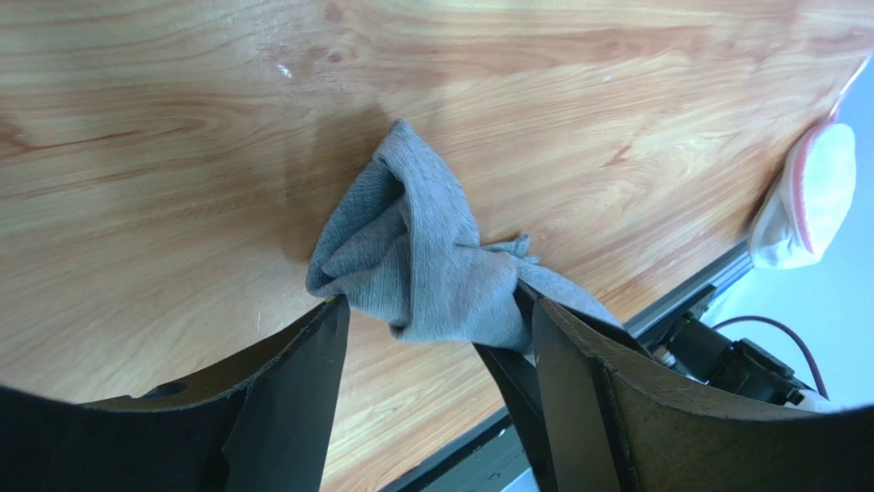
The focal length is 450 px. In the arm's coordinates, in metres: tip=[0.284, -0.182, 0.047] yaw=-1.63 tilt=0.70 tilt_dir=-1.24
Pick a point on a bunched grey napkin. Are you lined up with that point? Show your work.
Bunched grey napkin: at (431, 256)
Where the gripper would land, going straight down: (426, 293)
Gap right in the picture ≈ 0.005 m
Gap up in the picture ≈ 0.011 m
Picture right, in the arm's axes = (cos(yaw), sin(yaw)) = (cos(-1.63), sin(-1.63)) = (-0.059, -0.998)
Picture up, in the arm's axes = (-sin(yaw), cos(yaw)) = (0.998, -0.059)
Move = gap right × picture right + gap up × picture up = 0.005 × (-0.059, -0.998) + 0.011 × (0.998, -0.059) = (0.011, -0.006) m
Goal = tip + move = (0.284, -0.182) + (0.011, -0.006) = (0.295, -0.188) m
Length of the move = √(0.011² + (-0.006)²) = 0.013 m
Lined up (within 0.02 m)? 0.013 < 0.02, so yes
